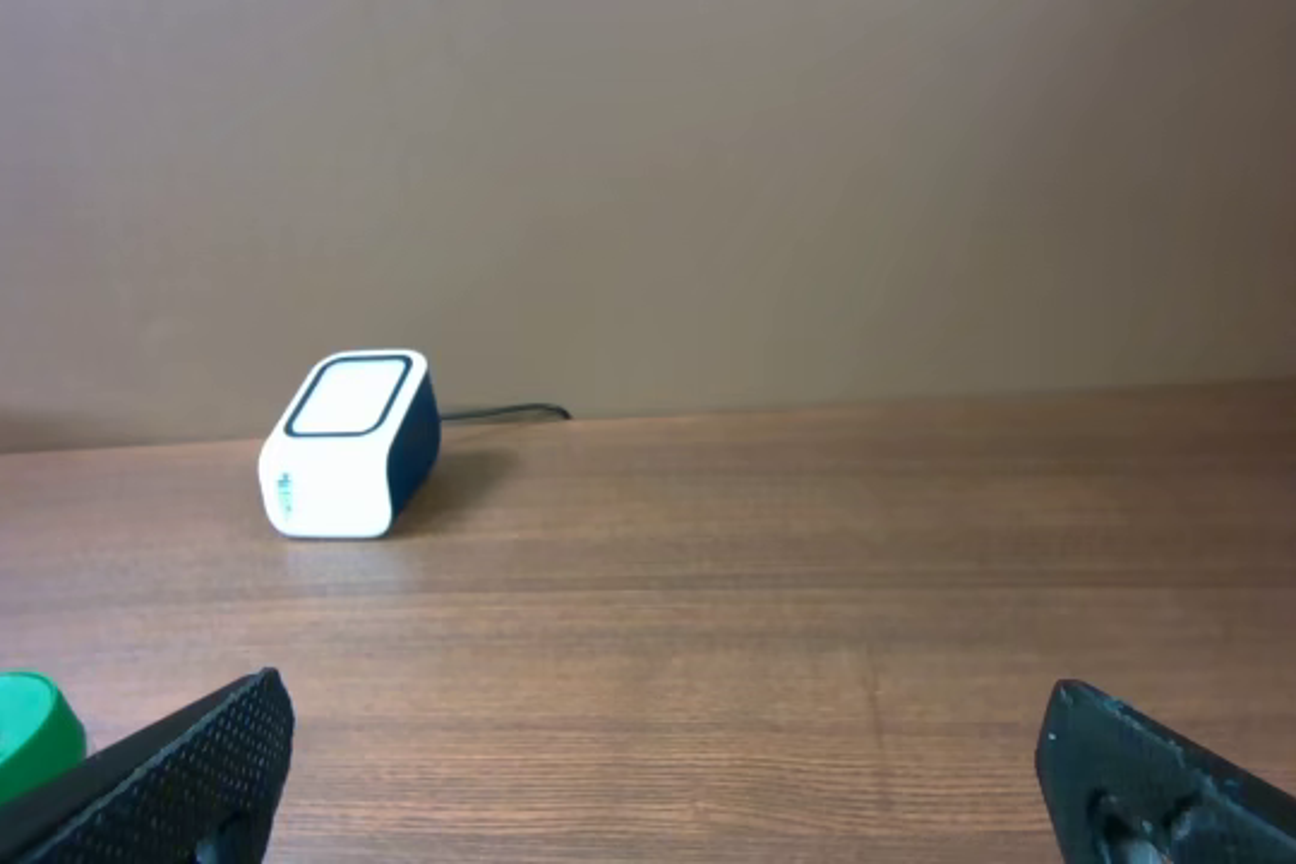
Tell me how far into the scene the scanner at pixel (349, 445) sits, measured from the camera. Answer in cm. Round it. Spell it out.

forty-nine centimetres

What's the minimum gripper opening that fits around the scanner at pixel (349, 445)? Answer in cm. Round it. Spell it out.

eleven centimetres

